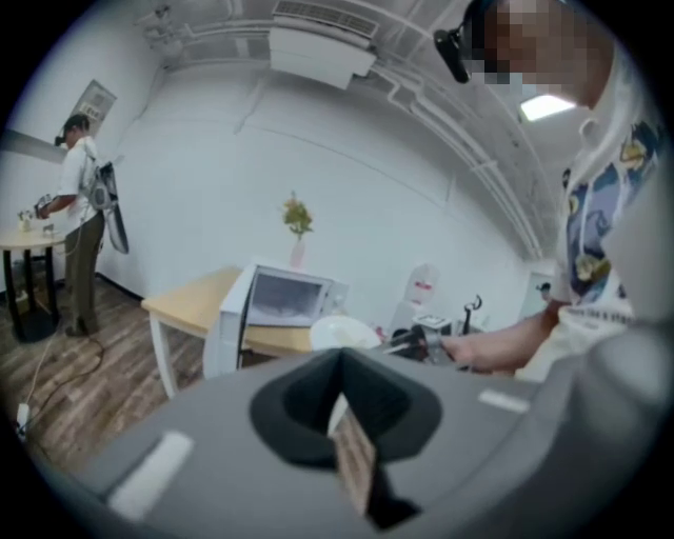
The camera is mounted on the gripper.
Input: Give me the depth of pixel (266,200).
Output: 1327 millimeters
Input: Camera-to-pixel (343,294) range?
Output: 719 millimeters
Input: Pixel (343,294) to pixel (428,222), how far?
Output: 1699 millimeters
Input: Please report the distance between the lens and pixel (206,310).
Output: 539 millimeters
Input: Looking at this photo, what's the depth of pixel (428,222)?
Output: 1803 millimeters
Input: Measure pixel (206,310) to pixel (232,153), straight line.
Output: 1526 millimeters
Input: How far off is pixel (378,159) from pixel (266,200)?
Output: 1270 millimeters
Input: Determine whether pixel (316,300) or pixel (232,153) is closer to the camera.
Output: pixel (316,300)
